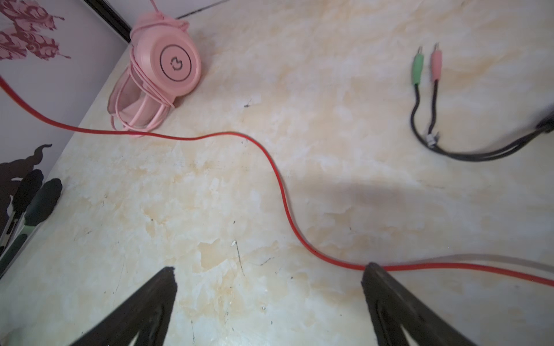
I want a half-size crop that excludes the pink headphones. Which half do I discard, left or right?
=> Left
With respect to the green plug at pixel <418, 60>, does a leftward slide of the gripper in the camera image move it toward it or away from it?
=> Away from it
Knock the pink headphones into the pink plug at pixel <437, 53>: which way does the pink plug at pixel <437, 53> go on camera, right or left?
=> Right
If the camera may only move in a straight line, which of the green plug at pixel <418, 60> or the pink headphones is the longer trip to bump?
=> The pink headphones
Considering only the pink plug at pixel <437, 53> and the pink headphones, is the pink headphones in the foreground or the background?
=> The background
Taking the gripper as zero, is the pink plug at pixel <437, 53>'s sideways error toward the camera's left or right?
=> Right
